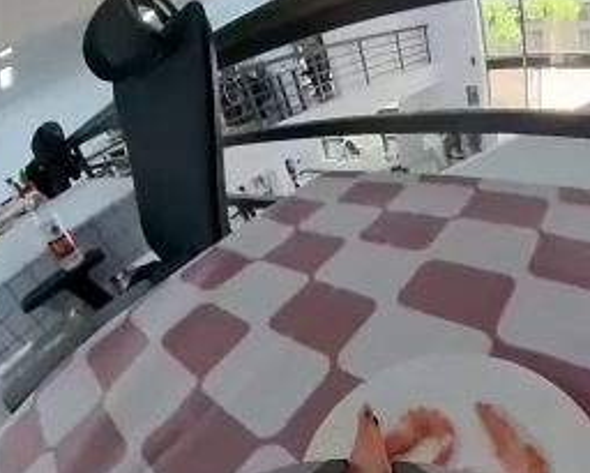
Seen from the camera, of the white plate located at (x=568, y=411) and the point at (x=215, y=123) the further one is the point at (x=215, y=123).
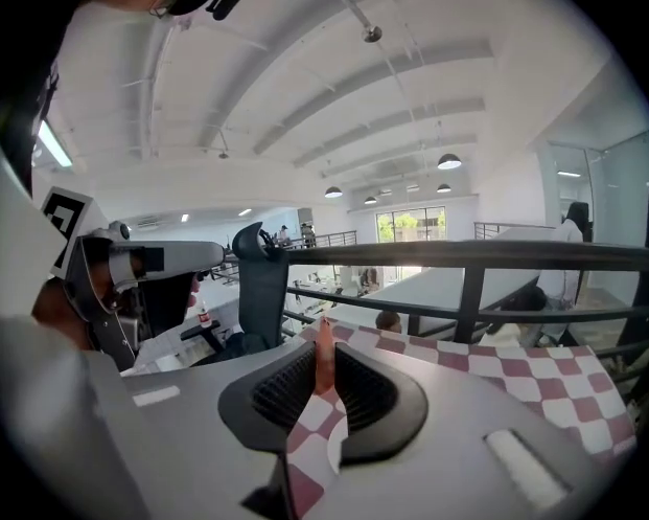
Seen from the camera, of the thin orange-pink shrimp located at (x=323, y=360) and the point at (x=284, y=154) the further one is the point at (x=284, y=154).
